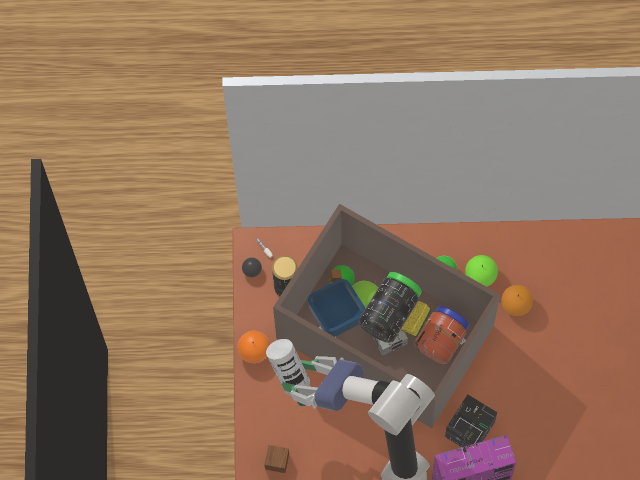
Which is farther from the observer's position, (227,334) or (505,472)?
(227,334)

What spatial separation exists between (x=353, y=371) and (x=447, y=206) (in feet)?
3.72

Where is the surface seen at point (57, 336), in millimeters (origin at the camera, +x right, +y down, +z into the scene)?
(-543, 200, 4836)

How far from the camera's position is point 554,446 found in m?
4.85

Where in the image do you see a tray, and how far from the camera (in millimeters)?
[336,307], 4882 millimeters

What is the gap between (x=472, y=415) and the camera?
4789mm

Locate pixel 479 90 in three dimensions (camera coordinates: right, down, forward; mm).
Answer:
(341, -319, 4992)

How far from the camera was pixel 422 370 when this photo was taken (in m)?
4.91

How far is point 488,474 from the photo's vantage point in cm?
467.0

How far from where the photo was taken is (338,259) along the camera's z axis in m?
4.99

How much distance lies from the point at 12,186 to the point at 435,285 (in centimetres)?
158.4

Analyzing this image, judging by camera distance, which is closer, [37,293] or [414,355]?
[37,293]

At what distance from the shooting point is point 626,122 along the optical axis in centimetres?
518.5

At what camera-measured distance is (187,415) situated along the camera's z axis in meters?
5.85

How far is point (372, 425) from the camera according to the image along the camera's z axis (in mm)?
4873

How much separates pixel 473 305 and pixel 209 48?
1589 millimetres

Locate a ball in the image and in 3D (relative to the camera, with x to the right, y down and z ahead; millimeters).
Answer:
[251, 267], at (-145, 58, 4944)

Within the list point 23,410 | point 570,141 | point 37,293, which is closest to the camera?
point 37,293

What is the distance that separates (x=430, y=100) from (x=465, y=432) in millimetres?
744
